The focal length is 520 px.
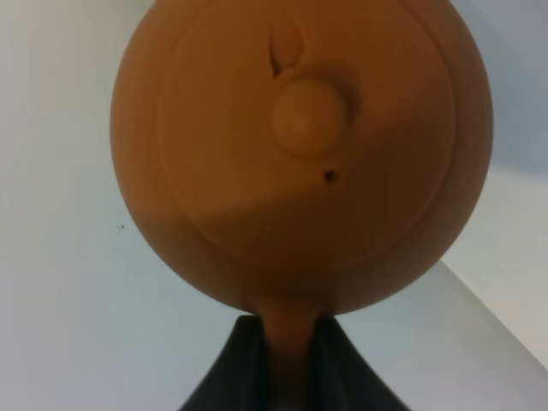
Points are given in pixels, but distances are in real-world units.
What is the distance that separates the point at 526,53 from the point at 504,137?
0.137 ft

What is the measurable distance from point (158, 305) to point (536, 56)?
0.219m

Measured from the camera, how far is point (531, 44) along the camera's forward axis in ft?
0.549

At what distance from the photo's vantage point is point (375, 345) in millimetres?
377

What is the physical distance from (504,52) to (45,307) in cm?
26.8

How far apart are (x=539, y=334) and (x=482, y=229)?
0.082m

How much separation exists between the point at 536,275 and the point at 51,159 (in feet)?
0.833

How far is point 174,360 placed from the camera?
301 millimetres

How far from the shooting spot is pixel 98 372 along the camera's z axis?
1.015 feet

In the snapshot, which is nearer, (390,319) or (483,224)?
(483,224)

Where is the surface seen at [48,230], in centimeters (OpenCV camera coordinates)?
(-12.3, 1.6, 29.0)

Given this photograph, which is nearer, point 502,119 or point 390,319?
point 502,119

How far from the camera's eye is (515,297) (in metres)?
0.284

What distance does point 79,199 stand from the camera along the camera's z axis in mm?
283

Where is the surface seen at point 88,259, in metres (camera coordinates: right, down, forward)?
(-0.101, 0.032, 0.290)

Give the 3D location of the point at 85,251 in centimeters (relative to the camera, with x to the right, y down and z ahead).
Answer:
(-10.2, 2.7, 28.9)

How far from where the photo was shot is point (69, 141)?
27.9 cm

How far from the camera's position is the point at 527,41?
6.60 inches

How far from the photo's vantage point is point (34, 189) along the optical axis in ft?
0.936

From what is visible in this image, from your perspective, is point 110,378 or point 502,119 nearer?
point 502,119

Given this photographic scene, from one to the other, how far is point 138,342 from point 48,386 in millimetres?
70
